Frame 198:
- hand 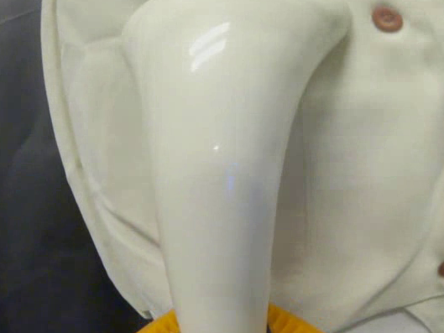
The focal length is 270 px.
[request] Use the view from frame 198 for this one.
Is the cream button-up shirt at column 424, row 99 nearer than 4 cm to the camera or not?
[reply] No.
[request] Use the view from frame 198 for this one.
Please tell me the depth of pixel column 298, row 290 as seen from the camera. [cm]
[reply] 14.5 cm, roughly.
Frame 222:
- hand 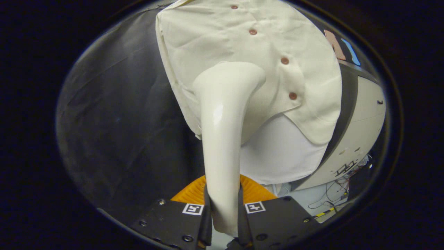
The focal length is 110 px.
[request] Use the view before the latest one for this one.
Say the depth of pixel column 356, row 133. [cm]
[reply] About 11.7 cm.
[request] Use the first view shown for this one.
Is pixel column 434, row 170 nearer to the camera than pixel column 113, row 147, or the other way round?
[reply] Pixel column 434, row 170 is in front.
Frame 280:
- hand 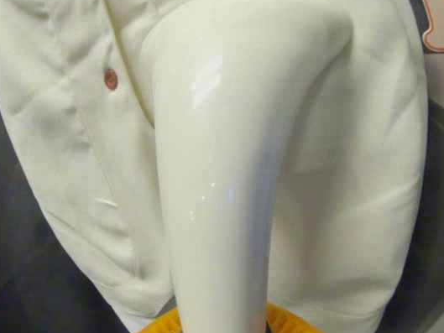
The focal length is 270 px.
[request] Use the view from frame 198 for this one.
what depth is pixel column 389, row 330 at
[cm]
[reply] Roughly 13.4 cm from the viewpoint.
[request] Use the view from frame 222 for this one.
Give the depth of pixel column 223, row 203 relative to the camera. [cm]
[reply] It's about 8.4 cm away.
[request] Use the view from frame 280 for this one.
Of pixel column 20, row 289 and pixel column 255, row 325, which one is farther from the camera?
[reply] That would be pixel column 20, row 289.
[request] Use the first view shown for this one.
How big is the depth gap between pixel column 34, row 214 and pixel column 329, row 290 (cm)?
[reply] About 15.4 cm.
